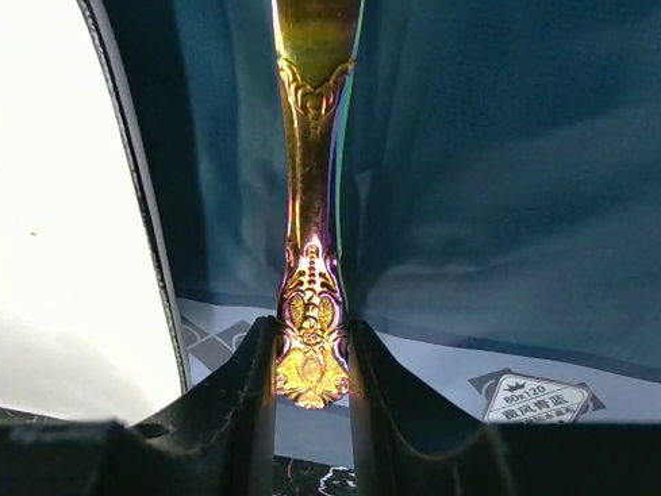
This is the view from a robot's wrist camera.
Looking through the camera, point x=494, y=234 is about 13 cm away.
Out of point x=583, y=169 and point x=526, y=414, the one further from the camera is point x=526, y=414.
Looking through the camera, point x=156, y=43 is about 12 cm away.
